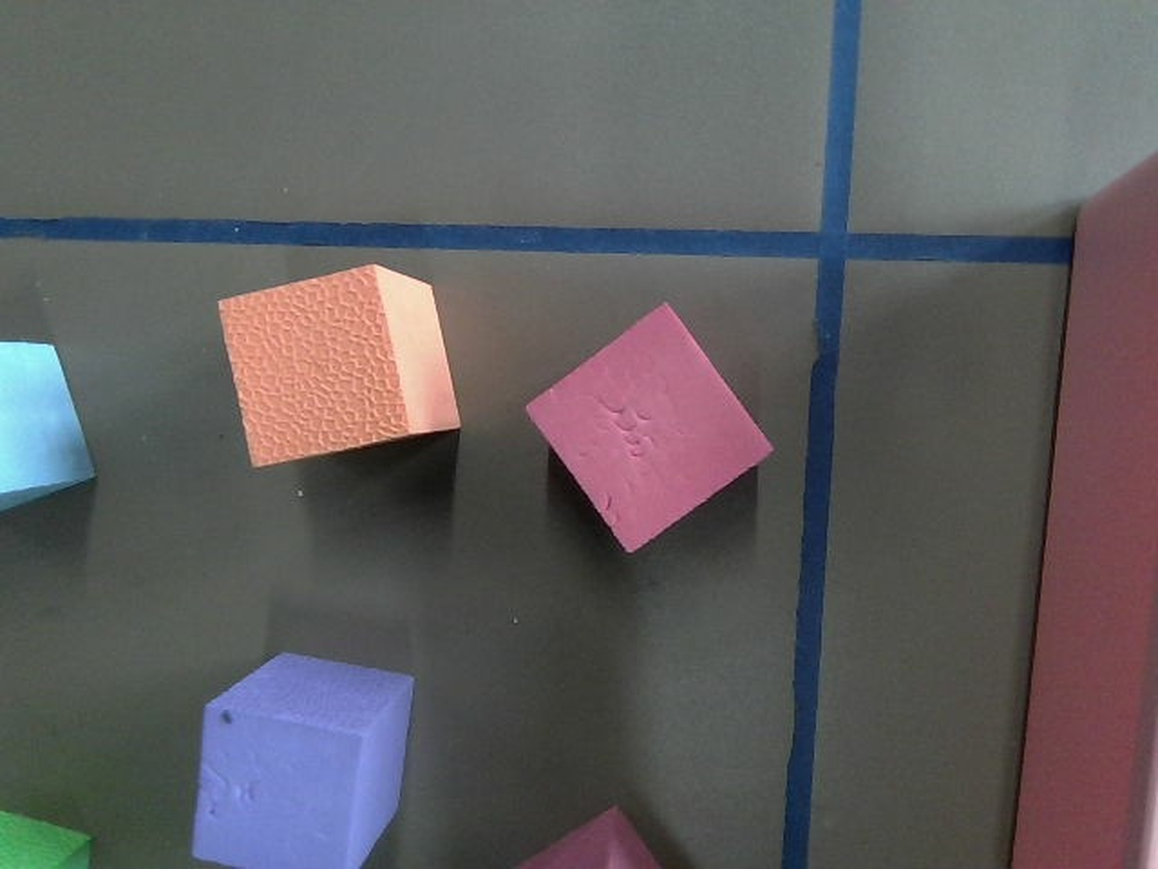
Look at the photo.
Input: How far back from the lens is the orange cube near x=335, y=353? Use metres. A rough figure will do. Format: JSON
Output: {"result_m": 0.29}
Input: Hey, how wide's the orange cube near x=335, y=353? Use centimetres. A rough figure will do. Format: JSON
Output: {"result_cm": 8}
